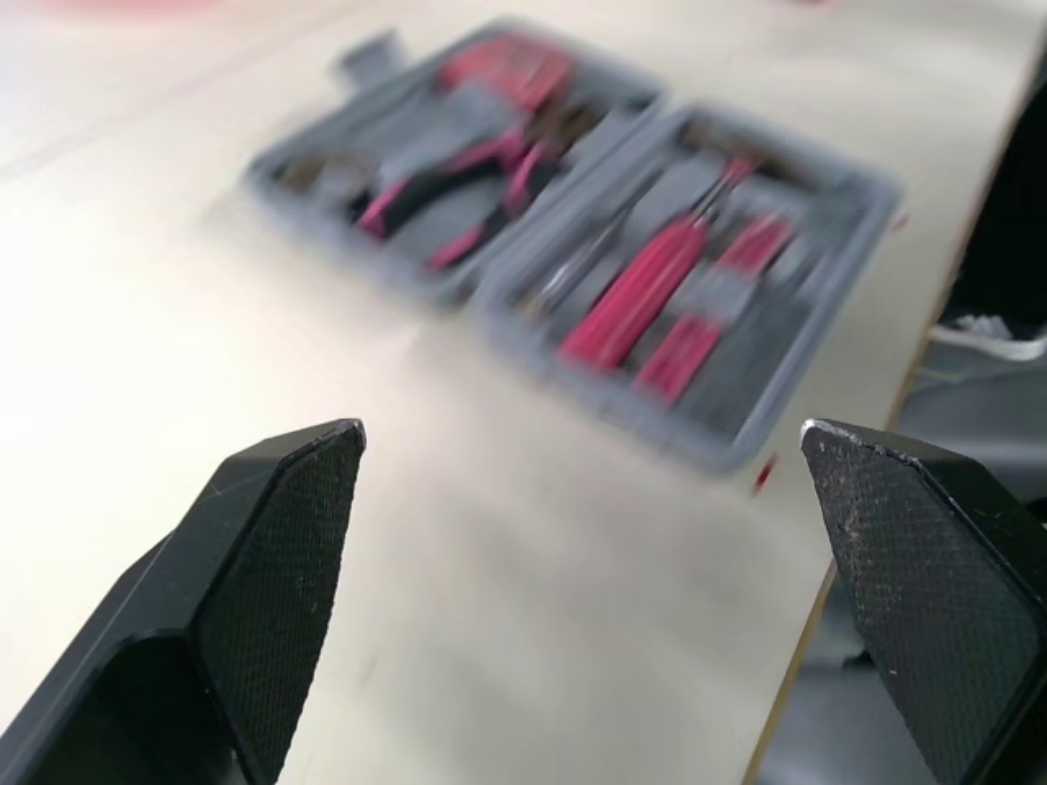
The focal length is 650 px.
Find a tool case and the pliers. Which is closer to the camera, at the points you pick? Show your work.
Tool case: pixel (710, 368), depth: about 24.5 cm
Pliers: pixel (525, 154), depth: about 30.8 cm
Comparison: 24.5 < 30.8
Answer: tool case
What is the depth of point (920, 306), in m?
0.29
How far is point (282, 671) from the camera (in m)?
0.07
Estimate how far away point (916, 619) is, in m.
0.07
